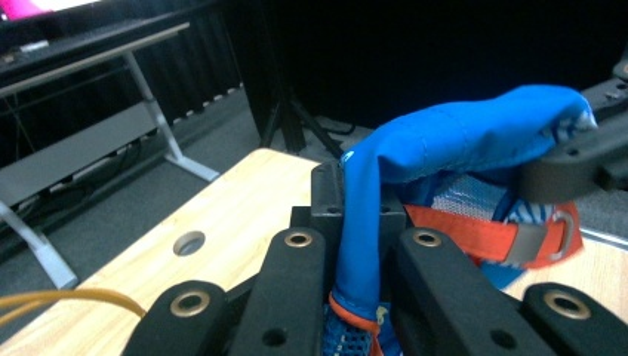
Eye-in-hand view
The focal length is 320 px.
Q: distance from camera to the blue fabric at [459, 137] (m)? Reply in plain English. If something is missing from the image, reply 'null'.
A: Somewhere near 0.091 meters.
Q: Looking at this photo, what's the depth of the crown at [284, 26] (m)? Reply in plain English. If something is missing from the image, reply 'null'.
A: null
